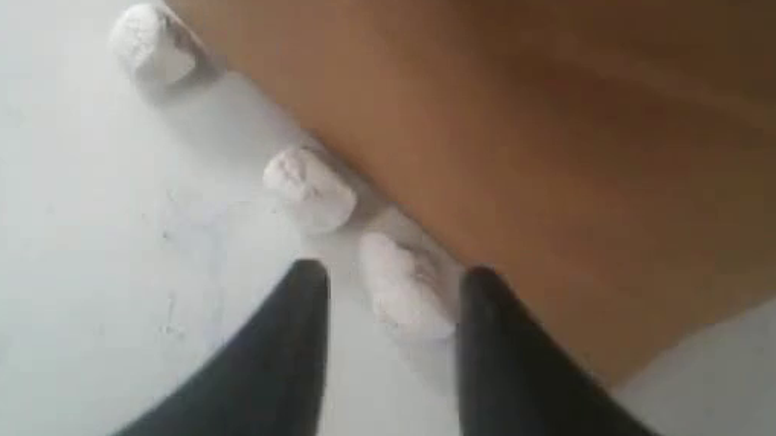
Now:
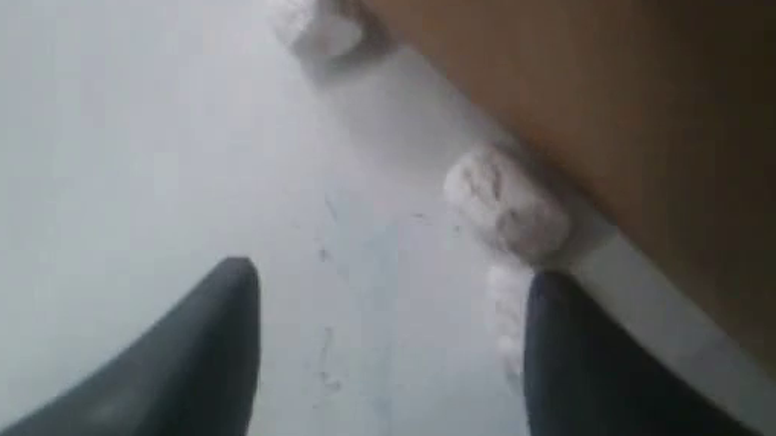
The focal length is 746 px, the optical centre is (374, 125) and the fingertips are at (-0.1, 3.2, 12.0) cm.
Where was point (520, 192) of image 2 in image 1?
[320, 176]
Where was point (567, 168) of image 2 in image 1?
[353, 155]
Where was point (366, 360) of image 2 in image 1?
[204, 315]
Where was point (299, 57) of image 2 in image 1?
[141, 81]
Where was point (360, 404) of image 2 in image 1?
[200, 348]
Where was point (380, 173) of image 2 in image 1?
[211, 170]
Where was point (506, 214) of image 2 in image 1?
[310, 190]
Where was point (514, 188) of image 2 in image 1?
[315, 173]
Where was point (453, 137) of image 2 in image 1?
[270, 140]
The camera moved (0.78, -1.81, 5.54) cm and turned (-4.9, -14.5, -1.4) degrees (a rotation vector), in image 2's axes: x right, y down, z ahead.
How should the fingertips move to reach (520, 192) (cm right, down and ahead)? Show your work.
Match in image 1: (320, 176)
Lens distortion: small
With the camera's turn undone = (320, 176) rotated by (4.9, 14.5, 1.4) degrees = (510, 113)
Disparity in y = 113 − 192 = -79 px
Pixels from centre = 113 − 125 = -12 px
Depth = (focal length × move down − pixels from centre × move ahead) ÷ disparity = (746 × (-1.81) − (-12) × 5.54) ÷ (-79) = (-1350.26 − (-66.48)) ÷ (-79) = -1283.78 ÷ (-79) = 16.3 cm
Right of the camera = (x − centre x) × depth ÷ focal length = (520 − 374) × 16.3 ÷ 746 = 3.2 cm
Down from the camera = (y − centre y) × depth ÷ focal length = (192 − 125) × 16.3 ÷ 746 = 1.5 cm
From the fingertips = (right, down, depth) − fingertips = (3.2, 1.5, 16.3) − (-0.1, 3.2, 12.0) = (3.3, -1.7, 4.3) cm
Is that point where the fingertips would close? no
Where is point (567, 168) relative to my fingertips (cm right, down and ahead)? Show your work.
Match in image 1: (353, 155)
Lens distortion: small
With the camera's turn undone = (353, 155) rotated by (4.9, 14.5, 1.4) degrees = (545, 93)
Disparity in y = 93 − 168 = -75 px
Pixels from centre = 93 − 125 = -32 px
Depth = (focal length × move down − pixels from centre × move ahead) ÷ disparity = (746 × (-1.81) − (-32) × 5.54) ÷ (-75) = (-1350.26 − (-177.28)) ÷ (-75) = -1172.98 ÷ (-75) = 15.6 cm
Right of the camera = (x − centre x) × depth ÷ focal length = (567 − 374) × 15.6 ÷ 746 = 4.0 cm
Down from the camera = (y − centre y) × depth ÷ focal length = (168 − 125) × 15.6 ÷ 746 = 0.9 cm
From the fingertips = (right, down, depth) − fingertips = (4.0, 0.9, 15.6) − (-0.1, 3.2, 12.0) = (4.1, -2.3, 3.6) cm
Is that point where the fingertips would close? no
